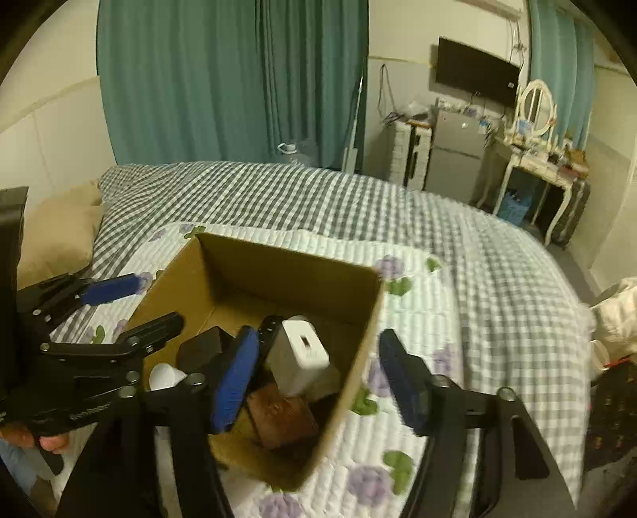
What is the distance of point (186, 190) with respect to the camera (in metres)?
0.516

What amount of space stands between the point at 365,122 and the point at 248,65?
44.58 inches

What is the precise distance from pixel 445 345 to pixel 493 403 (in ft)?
0.692

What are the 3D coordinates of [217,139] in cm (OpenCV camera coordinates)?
(-69.1, -88.0, 142.2)

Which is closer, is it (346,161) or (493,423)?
(493,423)

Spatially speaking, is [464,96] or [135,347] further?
[464,96]

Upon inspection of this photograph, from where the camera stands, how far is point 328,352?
0.876 ft

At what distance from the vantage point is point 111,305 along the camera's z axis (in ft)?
0.985

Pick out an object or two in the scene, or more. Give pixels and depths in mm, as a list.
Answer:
- open cardboard box (287,262): 245 mm
- white round lid (163,377): 186 mm
- grey charger (200,351): 239 mm
- checked bedspread (358,199): 461 mm

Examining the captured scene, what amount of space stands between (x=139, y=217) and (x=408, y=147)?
1659 millimetres

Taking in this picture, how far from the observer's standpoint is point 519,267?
0.989ft

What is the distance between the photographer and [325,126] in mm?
1957

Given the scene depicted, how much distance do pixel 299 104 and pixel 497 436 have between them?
7.909ft

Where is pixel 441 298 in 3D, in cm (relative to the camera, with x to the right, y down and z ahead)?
(16.6, 4.2, 30.1)

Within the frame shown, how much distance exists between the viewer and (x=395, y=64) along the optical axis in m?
1.409

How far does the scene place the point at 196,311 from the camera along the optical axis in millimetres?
292

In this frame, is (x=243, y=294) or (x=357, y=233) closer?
(x=243, y=294)

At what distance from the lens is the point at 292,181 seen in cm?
51.0
